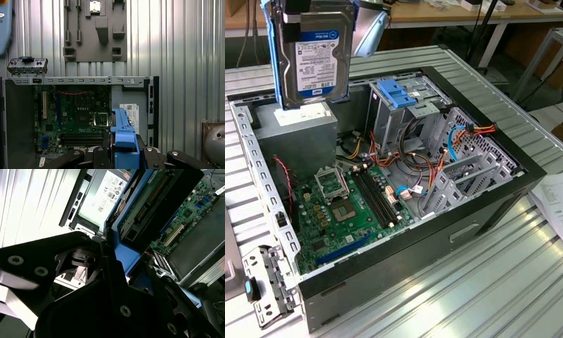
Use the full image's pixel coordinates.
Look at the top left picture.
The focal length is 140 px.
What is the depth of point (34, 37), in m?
0.456
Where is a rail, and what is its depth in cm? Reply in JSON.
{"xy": [122, 130], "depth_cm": 14.3}
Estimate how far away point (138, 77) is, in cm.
29.4
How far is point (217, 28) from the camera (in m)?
0.463
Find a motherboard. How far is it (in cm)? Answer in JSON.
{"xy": [77, 112], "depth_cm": 45.0}
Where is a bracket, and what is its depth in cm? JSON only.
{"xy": [27, 66], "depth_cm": 32.9}
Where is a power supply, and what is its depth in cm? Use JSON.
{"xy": [132, 112], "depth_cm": 31.0}
